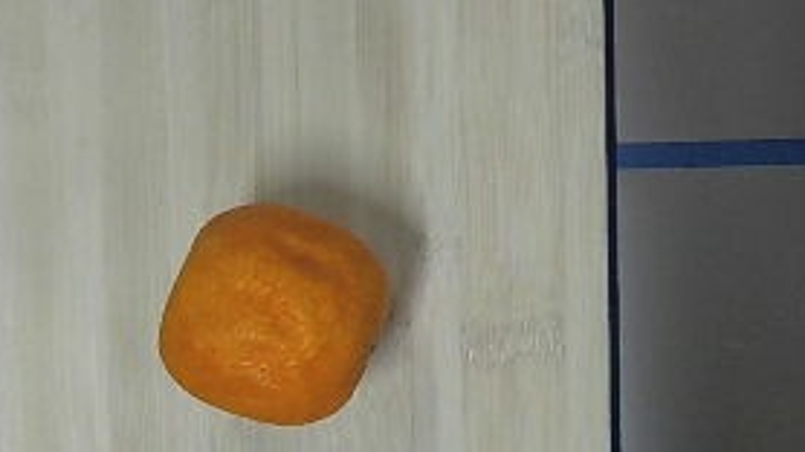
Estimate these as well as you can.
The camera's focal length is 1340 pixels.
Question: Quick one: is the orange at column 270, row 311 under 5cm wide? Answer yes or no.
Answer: No.

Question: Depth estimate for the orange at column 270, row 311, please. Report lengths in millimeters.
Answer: Approximately 437mm.

